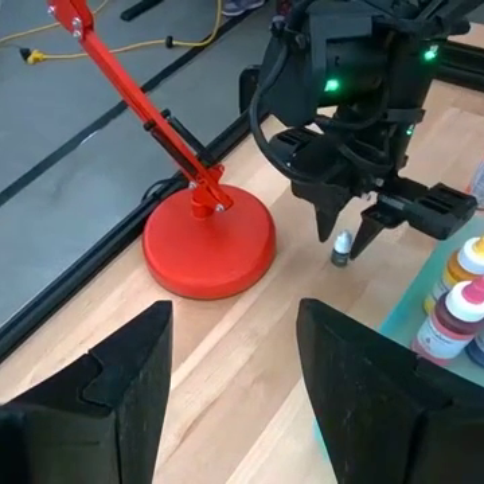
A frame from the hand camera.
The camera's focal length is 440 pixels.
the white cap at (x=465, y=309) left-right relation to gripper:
right
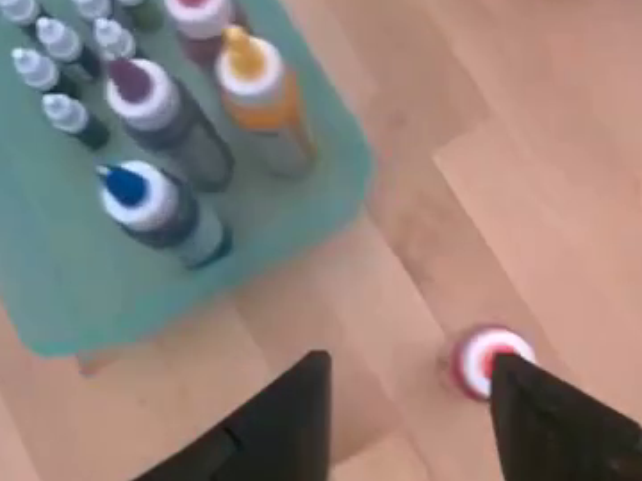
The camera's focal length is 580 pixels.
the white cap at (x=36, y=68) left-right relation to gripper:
left
